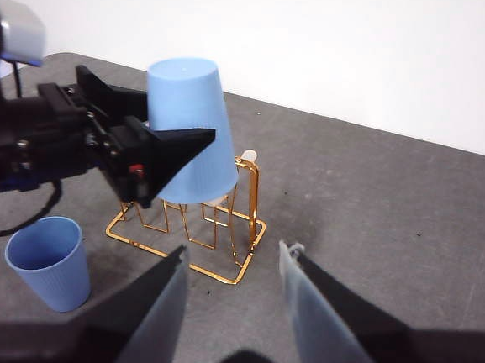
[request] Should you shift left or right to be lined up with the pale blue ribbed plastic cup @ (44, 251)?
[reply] left
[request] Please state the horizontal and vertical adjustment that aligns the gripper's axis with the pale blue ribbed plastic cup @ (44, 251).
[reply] left 25.0 centimeters, down 18.8 centimeters
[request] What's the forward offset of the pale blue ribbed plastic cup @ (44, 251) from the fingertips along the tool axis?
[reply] 30.7 centimeters
